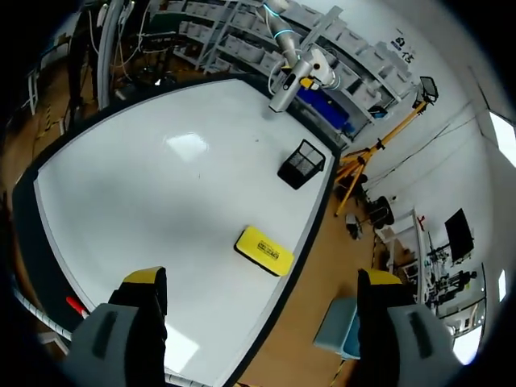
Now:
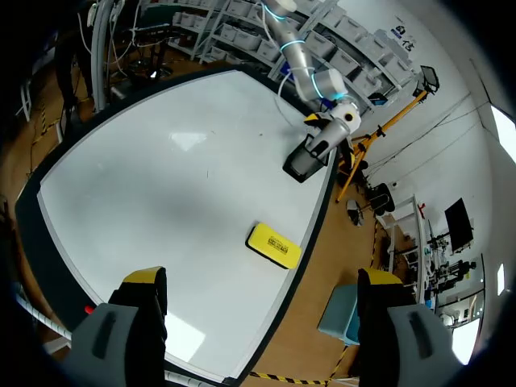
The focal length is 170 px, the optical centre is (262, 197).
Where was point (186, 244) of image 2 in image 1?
[173, 243]
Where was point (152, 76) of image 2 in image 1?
[157, 83]
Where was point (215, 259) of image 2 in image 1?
[201, 261]
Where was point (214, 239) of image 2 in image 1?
[201, 241]
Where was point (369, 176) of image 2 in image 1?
[369, 191]
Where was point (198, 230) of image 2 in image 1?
[186, 231]
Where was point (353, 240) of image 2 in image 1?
[352, 254]
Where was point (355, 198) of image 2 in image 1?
[354, 212]
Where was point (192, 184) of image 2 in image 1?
[183, 184]
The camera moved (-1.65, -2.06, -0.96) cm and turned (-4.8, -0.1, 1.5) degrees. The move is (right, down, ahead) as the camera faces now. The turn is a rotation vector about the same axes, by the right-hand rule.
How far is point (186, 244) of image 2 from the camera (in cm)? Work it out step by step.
In image 1: (173, 243)
Lens distortion: too large to triangulate
Depth by eye ≈ 26.3 cm
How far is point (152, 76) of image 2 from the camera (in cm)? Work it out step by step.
In image 1: (157, 83)
Lens distortion: too large to triangulate
Depth by eye ≈ 134.0 cm
